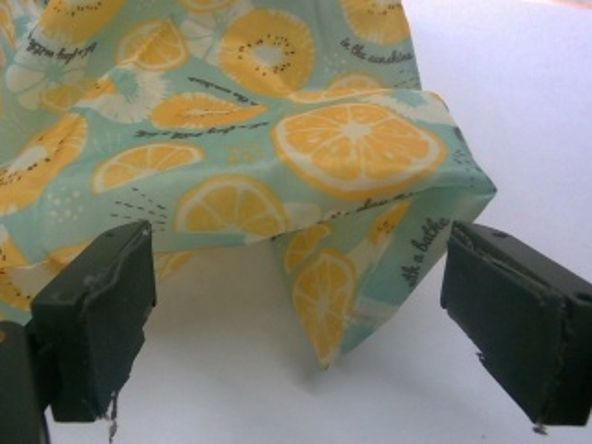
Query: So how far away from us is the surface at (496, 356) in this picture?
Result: 83 millimetres
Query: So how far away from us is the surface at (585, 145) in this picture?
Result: 288 millimetres
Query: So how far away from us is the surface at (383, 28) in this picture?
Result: 195 millimetres
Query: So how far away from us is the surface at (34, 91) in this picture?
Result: 181 millimetres
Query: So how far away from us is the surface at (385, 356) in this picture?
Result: 198 millimetres
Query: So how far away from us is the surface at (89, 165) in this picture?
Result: 131 millimetres
